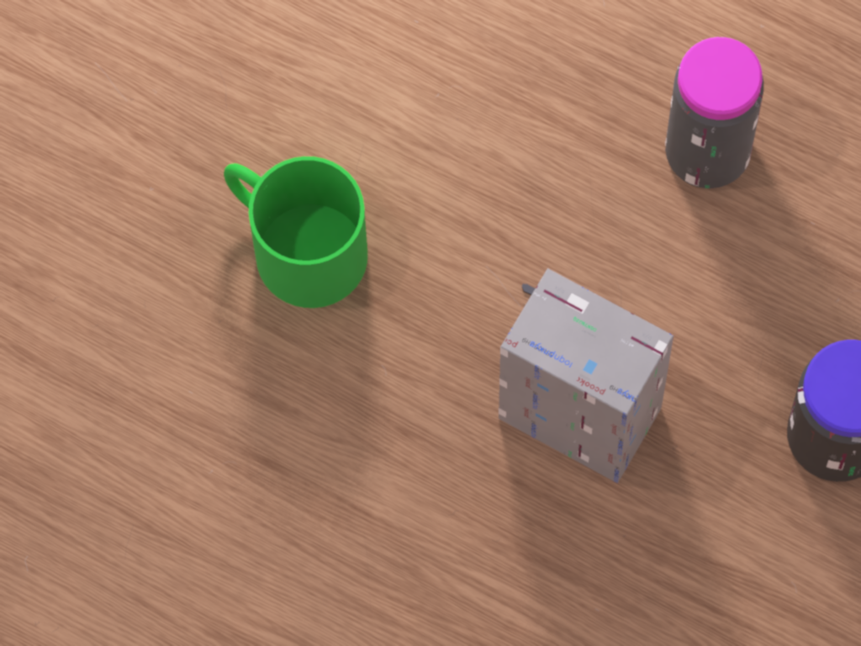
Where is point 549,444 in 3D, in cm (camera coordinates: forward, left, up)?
(262.6, -8.8, -9.0)

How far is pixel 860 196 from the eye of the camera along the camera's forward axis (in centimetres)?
269.3

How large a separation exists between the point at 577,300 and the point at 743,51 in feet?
0.765

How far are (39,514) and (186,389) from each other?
0.143 meters

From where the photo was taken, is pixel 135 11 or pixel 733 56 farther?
pixel 135 11

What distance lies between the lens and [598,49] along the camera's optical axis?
2735mm

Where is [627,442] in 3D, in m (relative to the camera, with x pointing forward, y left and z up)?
(2.550, -0.141, -0.086)

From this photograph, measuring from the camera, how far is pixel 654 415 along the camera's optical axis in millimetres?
2621

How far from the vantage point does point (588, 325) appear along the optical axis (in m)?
2.485

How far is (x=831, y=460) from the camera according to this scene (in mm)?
2568

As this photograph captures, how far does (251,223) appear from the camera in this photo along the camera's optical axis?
2589mm

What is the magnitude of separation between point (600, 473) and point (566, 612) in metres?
0.108

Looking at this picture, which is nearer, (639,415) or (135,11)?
(639,415)

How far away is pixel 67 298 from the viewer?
2.673m

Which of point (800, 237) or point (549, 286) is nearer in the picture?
point (549, 286)

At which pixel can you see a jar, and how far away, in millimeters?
(714, 113), 2558 millimeters

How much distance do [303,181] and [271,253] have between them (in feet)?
0.283

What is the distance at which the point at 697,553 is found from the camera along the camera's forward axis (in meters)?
2.603
